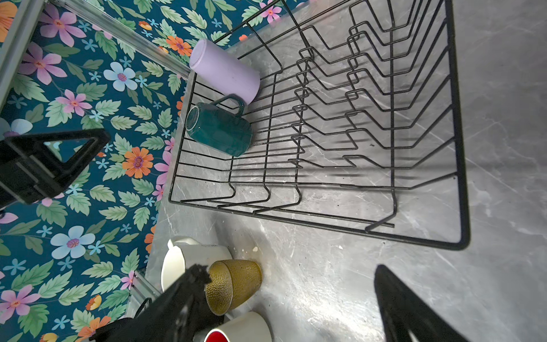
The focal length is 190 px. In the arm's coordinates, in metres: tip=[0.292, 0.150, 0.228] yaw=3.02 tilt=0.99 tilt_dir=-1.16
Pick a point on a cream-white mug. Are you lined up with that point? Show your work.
Cream-white mug: pixel (187, 253)
Going straight down, the gripper lands at: (381, 249)
Gap right in the picture ≈ -0.294 m
Gap up in the picture ≈ -0.011 m
Picture right, in the arm's axes = (cos(yaw), sin(yaw)) = (cos(3.02), sin(3.02)) = (-0.993, 0.121)
Picture up, in the arm's axes = (-sin(yaw), cos(yaw)) = (-0.121, -0.993)
Move = gap right × picture right + gap up × picture up = -0.294 × (-0.993, 0.121) + (-0.011) × (-0.121, -0.993) = (0.293, -0.025) m
Goal = tip + move = (0.292, 0.150) + (0.293, -0.025) = (0.585, 0.125) m
Length of the move = √(0.293² + (-0.025)²) = 0.294 m
Lined up (within 0.02 m)? 0.294 ≥ 0.02, so no
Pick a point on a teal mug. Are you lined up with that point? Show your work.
Teal mug: pixel (219, 128)
Going straight down, the gripper lands at: (381, 249)
Gap right in the picture ≈ -0.228 m
Gap up in the picture ≈ 0.196 m
Picture right, in the arm's axes = (cos(yaw), sin(yaw)) = (cos(3.02), sin(3.02)) = (-0.993, 0.121)
Picture up, in the arm's axes = (-sin(yaw), cos(yaw)) = (-0.121, -0.993)
Move = gap right × picture right + gap up × picture up = -0.228 × (-0.993, 0.121) + 0.196 × (-0.121, -0.993) = (0.203, -0.222) m
Goal = tip + move = (0.292, 0.150) + (0.203, -0.222) = (0.495, -0.072) m
Length of the move = √(0.203² + (-0.222)²) = 0.301 m
Lined up (within 0.02 m)? 0.301 ≥ 0.02, so no
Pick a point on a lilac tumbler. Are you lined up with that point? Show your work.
Lilac tumbler: pixel (232, 77)
Going straight down, the gripper lands at: (381, 249)
Gap right in the picture ≈ -0.212 m
Gap up in the picture ≈ 0.305 m
Picture right, in the arm's axes = (cos(yaw), sin(yaw)) = (cos(3.02), sin(3.02)) = (-0.993, 0.121)
Picture up, in the arm's axes = (-sin(yaw), cos(yaw)) = (-0.121, -0.993)
Move = gap right × picture right + gap up × picture up = -0.212 × (-0.993, 0.121) + 0.305 × (-0.121, -0.993) = (0.174, -0.329) m
Goal = tip + move = (0.292, 0.150) + (0.174, -0.329) = (0.466, -0.179) m
Length of the move = √(0.174² + (-0.329)²) = 0.372 m
Lined up (within 0.02 m)? 0.372 ≥ 0.02, so no
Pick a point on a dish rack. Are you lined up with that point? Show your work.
Dish rack: pixel (316, 114)
Going straight down, the gripper lands at: (381, 249)
Gap right in the picture ≈ -0.066 m
Gap up in the picture ≈ 0.203 m
Picture right, in the arm's axes = (cos(yaw), sin(yaw)) = (cos(3.02), sin(3.02)) = (-0.993, 0.121)
Picture up, in the arm's axes = (-sin(yaw), cos(yaw)) = (-0.121, -0.993)
Move = gap right × picture right + gap up × picture up = -0.066 × (-0.993, 0.121) + 0.203 × (-0.121, -0.993) = (0.041, -0.210) m
Goal = tip + move = (0.292, 0.150) + (0.041, -0.210) = (0.333, -0.060) m
Length of the move = √(0.041² + (-0.210)²) = 0.214 m
Lined up (within 0.02 m)? 0.214 ≥ 0.02, so no
